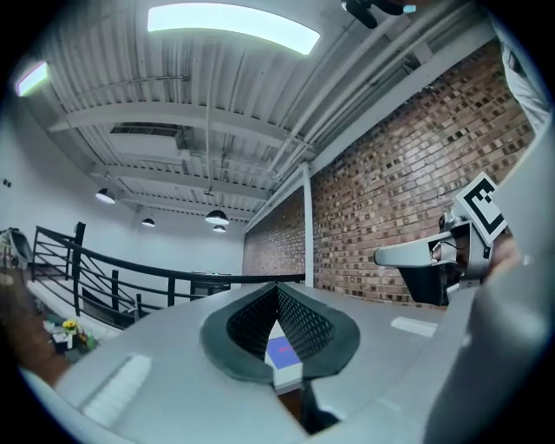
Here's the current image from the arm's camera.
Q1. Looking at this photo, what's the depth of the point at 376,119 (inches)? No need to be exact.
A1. 37 inches

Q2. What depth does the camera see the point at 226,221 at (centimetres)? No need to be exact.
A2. 274 centimetres

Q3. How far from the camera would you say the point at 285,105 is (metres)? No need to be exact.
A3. 1.40 metres

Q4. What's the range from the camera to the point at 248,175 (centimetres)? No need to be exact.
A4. 299 centimetres

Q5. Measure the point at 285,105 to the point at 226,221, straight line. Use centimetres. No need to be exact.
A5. 238 centimetres

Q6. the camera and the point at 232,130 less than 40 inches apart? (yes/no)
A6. no

